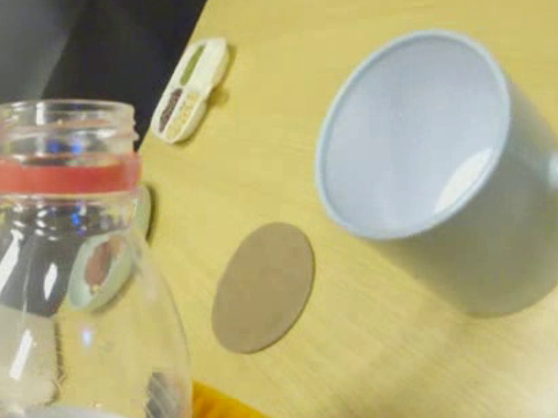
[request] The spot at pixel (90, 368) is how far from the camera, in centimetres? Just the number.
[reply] 7.5
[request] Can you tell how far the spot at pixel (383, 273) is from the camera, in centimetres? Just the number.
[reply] 22.2
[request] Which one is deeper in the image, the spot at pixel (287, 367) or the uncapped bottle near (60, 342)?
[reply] spot at pixel (287, 367)
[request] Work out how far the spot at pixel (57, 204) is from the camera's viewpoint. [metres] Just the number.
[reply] 0.075
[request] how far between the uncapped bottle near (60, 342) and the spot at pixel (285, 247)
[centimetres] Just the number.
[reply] 22.1
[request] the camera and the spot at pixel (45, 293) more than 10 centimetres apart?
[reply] No.
